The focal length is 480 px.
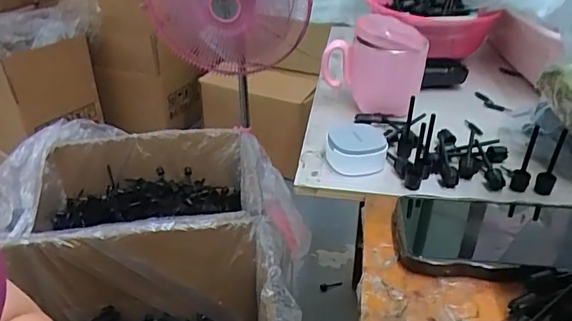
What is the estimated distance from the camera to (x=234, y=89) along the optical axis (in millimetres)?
1553

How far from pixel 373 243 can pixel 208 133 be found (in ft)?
2.41

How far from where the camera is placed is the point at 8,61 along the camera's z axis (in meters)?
1.70

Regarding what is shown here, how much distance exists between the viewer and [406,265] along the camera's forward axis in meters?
0.34

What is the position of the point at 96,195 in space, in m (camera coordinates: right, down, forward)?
(-0.425, 0.079, 1.083)

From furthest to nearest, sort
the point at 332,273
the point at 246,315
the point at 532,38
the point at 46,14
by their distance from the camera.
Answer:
the point at 46,14 → the point at 332,273 → the point at 246,315 → the point at 532,38

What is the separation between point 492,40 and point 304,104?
2.611 feet

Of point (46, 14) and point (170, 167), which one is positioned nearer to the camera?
point (170, 167)

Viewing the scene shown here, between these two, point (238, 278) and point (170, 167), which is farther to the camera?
point (170, 167)

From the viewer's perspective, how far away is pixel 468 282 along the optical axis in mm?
332

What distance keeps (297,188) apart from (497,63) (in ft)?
1.33

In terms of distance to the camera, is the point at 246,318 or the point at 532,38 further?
the point at 246,318

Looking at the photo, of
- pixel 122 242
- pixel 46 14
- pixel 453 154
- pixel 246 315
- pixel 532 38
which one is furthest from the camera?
pixel 46 14

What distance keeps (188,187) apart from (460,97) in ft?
2.08

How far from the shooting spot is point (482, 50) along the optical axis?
2.230 ft

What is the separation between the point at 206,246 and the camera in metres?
0.79

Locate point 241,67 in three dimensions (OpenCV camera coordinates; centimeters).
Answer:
(-9.5, -19.9, 103.5)

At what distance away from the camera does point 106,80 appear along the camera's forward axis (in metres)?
1.70

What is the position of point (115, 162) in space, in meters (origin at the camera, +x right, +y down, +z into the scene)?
(-0.373, 0.003, 1.063)

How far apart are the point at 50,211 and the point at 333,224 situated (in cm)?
71.7

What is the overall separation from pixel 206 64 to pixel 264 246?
1.609 ft

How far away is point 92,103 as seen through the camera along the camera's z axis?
5.709 feet

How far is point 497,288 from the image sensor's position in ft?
1.06
